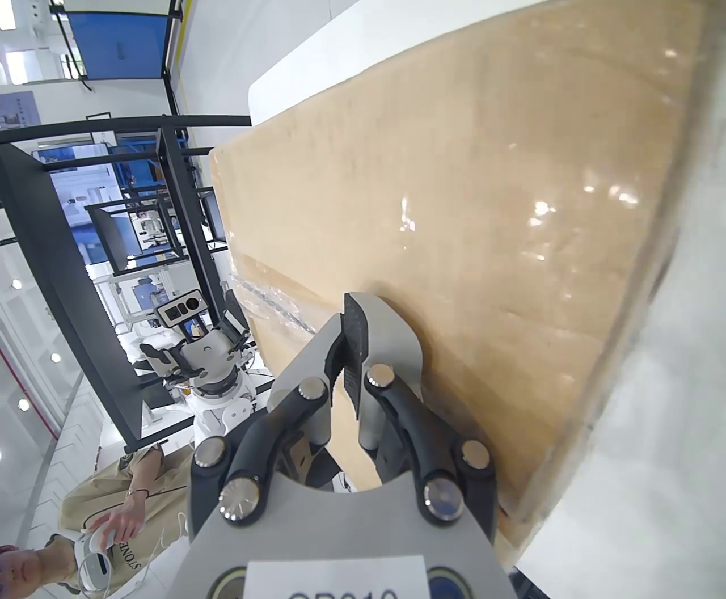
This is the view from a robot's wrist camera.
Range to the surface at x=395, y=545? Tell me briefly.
Roughly 49 mm.
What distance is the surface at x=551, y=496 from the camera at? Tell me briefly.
The depth is 84 mm.
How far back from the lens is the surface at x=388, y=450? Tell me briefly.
Close to 78 mm.
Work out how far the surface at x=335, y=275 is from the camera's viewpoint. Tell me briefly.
Approximately 135 mm.
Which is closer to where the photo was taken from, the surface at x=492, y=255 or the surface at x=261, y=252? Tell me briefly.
That's the surface at x=492, y=255.
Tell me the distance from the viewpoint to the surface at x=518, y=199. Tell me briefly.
The camera is 65 mm from the surface at x=518, y=199.
